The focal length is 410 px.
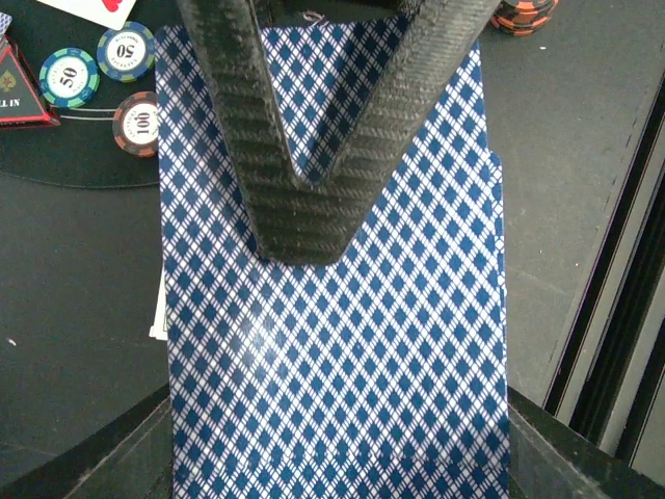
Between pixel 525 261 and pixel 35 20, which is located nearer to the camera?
pixel 525 261

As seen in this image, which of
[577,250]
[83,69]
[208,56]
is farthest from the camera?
[83,69]

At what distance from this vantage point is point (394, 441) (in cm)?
7.2

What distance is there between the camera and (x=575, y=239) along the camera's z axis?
0.23 metres

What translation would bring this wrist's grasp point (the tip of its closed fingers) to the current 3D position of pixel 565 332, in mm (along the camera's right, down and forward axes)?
(132, 12, 135)

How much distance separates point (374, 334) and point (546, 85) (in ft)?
0.78

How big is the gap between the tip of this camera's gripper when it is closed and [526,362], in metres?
0.18

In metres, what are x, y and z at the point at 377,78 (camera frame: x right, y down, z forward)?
(0.008, -0.032, 0.075)

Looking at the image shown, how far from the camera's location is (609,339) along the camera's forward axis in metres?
0.23

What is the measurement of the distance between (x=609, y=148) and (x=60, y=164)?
339mm

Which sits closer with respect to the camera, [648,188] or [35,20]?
[648,188]

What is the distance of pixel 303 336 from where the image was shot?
0.07 m

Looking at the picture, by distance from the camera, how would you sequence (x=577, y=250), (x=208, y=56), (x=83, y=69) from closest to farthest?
(x=208, y=56)
(x=577, y=250)
(x=83, y=69)

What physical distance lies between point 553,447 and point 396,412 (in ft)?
0.08

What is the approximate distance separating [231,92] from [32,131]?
0.28 m

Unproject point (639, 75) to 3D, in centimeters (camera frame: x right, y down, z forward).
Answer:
(18.0, -10.4, 23.7)

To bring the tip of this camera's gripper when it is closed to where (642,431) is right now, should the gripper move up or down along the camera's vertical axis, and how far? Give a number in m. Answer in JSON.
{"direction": "down", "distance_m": 0.065}

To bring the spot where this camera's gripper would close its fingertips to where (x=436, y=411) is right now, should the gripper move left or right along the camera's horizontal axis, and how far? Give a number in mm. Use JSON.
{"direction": "right", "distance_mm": 18}

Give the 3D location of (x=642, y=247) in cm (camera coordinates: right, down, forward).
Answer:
(17.8, -0.3, 23.3)

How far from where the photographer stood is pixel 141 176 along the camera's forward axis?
0.840 ft

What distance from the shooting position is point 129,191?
0.26 m

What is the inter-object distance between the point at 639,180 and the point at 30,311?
14.95 inches

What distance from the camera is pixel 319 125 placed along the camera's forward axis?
7.5cm

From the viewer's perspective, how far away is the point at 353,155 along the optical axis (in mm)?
67

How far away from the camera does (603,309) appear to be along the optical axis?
232 millimetres

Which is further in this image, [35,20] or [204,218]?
[35,20]

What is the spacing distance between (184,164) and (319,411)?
0.169 feet
